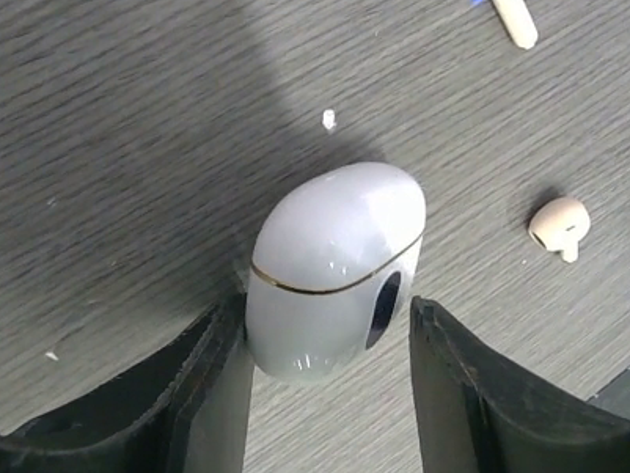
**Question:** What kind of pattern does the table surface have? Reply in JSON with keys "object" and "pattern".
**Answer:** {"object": "table surface", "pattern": "streaky wood grain"}

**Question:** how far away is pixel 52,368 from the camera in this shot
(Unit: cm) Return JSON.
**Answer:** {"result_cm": 13.7}

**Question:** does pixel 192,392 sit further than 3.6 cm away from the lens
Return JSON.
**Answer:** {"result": true}

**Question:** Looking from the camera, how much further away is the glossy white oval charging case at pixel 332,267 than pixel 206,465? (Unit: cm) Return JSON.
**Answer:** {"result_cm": 2.6}

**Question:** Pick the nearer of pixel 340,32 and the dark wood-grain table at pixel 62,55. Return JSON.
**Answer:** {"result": "dark wood-grain table at pixel 62,55"}

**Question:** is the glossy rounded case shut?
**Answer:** Yes, it's shut

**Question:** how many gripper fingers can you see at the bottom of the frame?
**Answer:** Two fingers

